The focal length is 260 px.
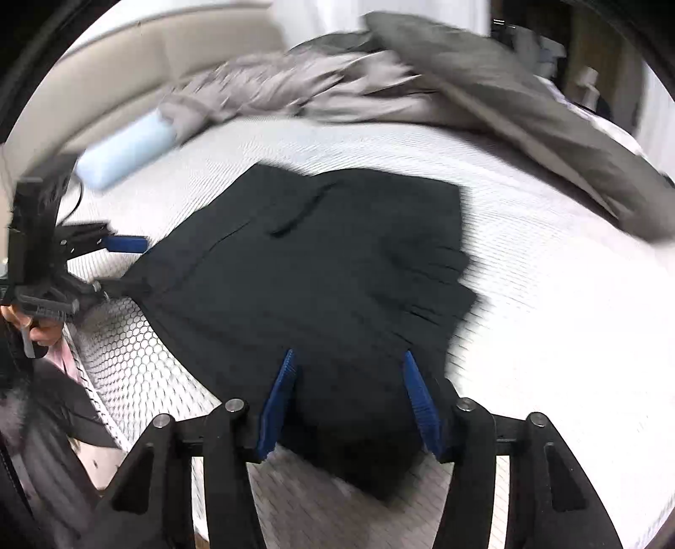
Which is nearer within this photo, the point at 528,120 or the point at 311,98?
the point at 528,120

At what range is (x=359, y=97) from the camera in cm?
52.8

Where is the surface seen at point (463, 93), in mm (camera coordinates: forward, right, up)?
(387, 250, 405)

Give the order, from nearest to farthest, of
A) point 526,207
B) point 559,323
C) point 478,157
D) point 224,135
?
point 559,323
point 526,207
point 478,157
point 224,135

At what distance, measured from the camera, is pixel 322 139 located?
18.51 inches

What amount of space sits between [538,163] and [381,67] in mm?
433

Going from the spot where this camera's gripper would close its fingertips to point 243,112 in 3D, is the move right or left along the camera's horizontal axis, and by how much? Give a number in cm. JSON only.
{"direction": "left", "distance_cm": 34.8}

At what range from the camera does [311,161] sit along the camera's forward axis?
0.404 metres

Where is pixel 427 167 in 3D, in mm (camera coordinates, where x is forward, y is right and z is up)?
(360, 129, 185)

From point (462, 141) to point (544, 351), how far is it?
1.493ft

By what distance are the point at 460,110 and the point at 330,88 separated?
0.337 m

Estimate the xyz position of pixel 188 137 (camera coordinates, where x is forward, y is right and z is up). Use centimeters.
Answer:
(65.1, -52.9, 50.6)

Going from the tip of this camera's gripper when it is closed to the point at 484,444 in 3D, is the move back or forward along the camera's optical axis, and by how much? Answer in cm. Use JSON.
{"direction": "back", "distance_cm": 7.3}

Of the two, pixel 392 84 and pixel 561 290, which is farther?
pixel 392 84

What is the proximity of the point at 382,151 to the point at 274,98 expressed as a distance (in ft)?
1.603

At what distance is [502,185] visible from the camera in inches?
12.73

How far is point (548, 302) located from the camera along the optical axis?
191 millimetres

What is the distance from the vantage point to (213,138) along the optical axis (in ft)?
1.885

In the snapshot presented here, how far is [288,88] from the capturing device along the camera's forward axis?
58.3 cm

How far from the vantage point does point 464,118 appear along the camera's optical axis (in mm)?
478

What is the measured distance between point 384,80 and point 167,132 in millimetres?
702

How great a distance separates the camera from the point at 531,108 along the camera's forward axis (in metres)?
0.291

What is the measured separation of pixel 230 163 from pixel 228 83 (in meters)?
0.538

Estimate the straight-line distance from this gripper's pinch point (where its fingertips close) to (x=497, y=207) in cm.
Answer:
28.5

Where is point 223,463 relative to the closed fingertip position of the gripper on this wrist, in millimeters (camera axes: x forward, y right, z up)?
(-78, -33, -10)

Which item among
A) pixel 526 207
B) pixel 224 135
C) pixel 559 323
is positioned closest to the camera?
pixel 559 323

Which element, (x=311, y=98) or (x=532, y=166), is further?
(x=311, y=98)
